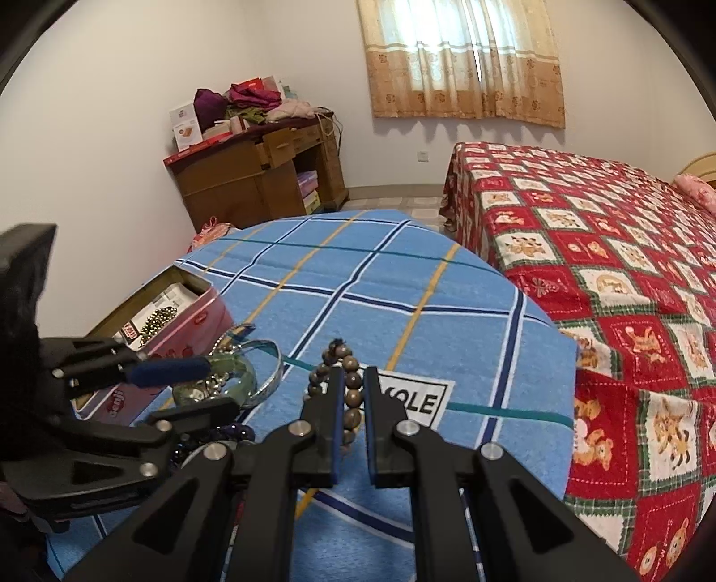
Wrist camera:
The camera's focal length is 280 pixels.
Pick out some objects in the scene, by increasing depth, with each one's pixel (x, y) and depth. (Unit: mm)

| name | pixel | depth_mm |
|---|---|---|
| white printed label card | [425, 400] | 155 |
| pink metal tin box | [195, 329] | 230 |
| white cardboard box | [187, 133] | 997 |
| brown wooden desk | [249, 178] | 1092 |

